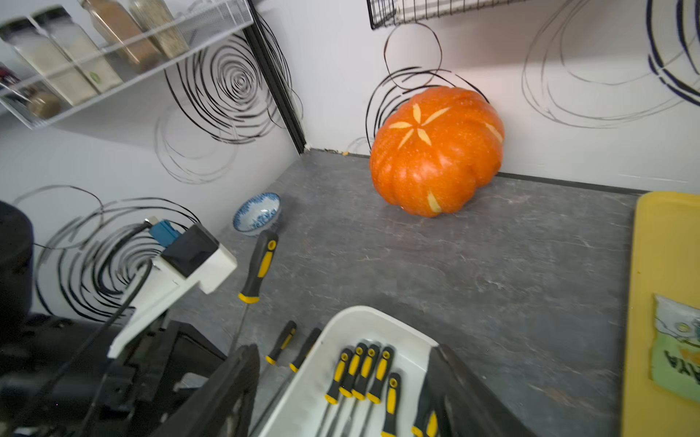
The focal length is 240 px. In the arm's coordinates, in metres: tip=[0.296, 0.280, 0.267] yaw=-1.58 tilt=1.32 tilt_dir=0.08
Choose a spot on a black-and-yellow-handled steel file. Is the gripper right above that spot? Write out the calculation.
Black-and-yellow-handled steel file: pixel (395, 378)
Going straight down, the gripper lands: below the picture
Error right in the picture ~ -0.016 m
Error up in the picture ~ 0.064 m
Picture right, in the arm's axes = (cos(yaw), sin(yaw)) = (cos(-1.58), sin(-1.58)) = (-0.009, -1.000)
Picture up, in the arm's axes = (-sin(yaw), cos(yaw)) = (1.000, -0.009)
Move = error right * picture right + error up * picture up = -0.016 * (-0.009, -1.000) + 0.064 * (1.000, -0.009) = (0.064, 0.015) m
Target = tip + move = (0.296, 0.280) + (0.064, 0.015) = (0.360, 0.295) m
Length of the move = sqrt(0.064**2 + 0.015**2) = 0.066 m
Lined up (within 0.02 m)? 0.066 >= 0.02, so no
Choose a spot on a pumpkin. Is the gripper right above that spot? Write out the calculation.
Pumpkin: pixel (436, 157)
Going straight down, the gripper lands: below the picture
Error right in the picture ~ 0.105 m
Error up in the picture ~ 0.301 m
Picture right, in the arm's axes = (cos(yaw), sin(yaw)) = (cos(-1.58), sin(-1.58)) = (-0.009, -1.000)
Picture up, in the arm's axes = (-sin(yaw), cos(yaw)) = (1.000, -0.009)
Move = error right * picture right + error up * picture up = 0.105 * (-0.009, -1.000) + 0.301 * (1.000, -0.009) = (0.300, -0.108) m
Target = tip + move = (0.296, 0.280) + (0.300, -0.108) = (0.596, 0.172) m
Length of the move = sqrt(0.300**2 + (-0.108)**2) = 0.319 m
Lined up (within 0.02 m)? 0.319 >= 0.02, so no
